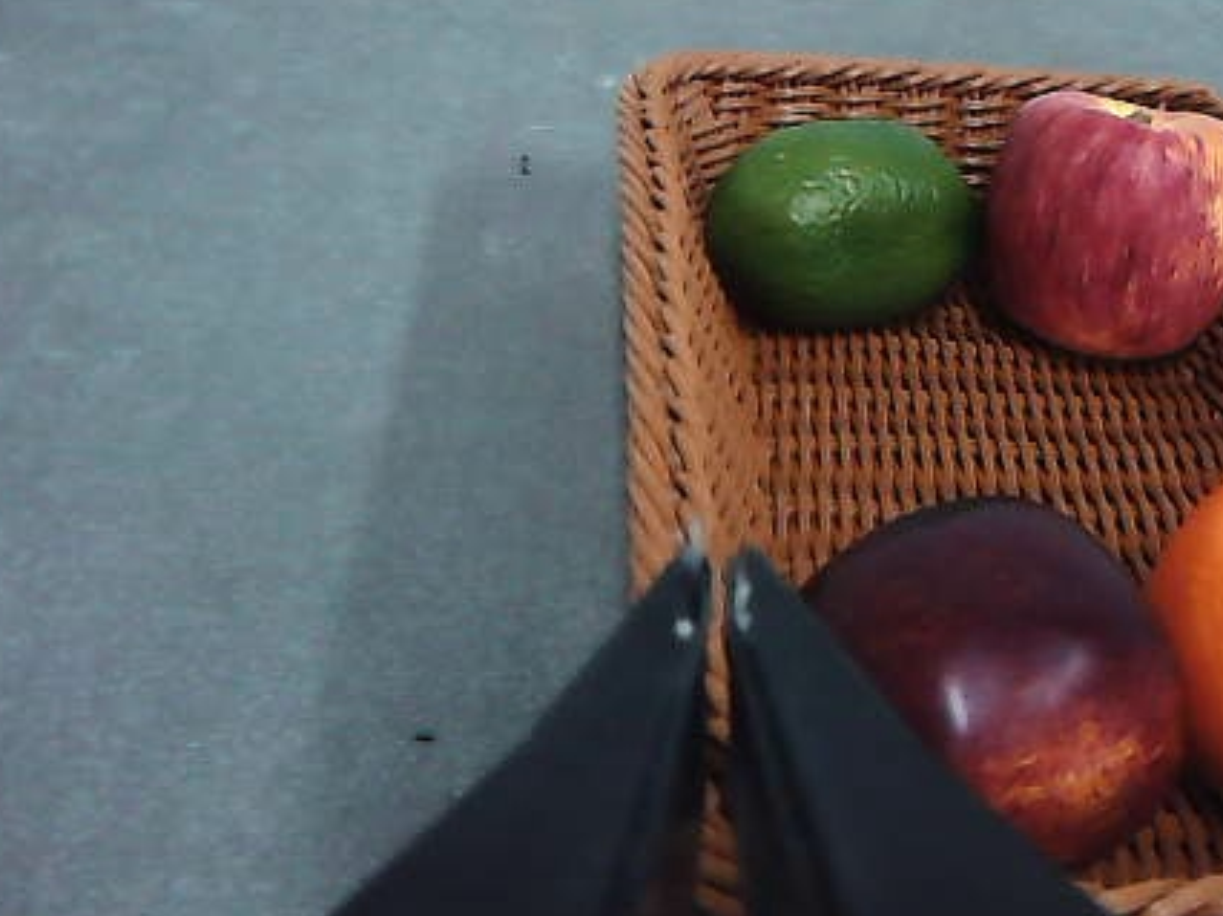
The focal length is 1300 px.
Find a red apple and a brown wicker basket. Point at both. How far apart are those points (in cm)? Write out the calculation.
Red apple: pixel (1123, 202), depth ≈ 33.4 cm
Brown wicker basket: pixel (785, 440), depth ≈ 32.8 cm
Offset in the image plane ≈ 10.6 cm
Depth offset = 33.4 − 32.8 = 0.6 cm
Distance = √(offset in the image plane² + depth offset²) = √(10.6² + 0.6²) = 10.6 cm
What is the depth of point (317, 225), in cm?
42.0
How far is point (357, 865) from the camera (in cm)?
23.1
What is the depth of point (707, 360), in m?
0.28
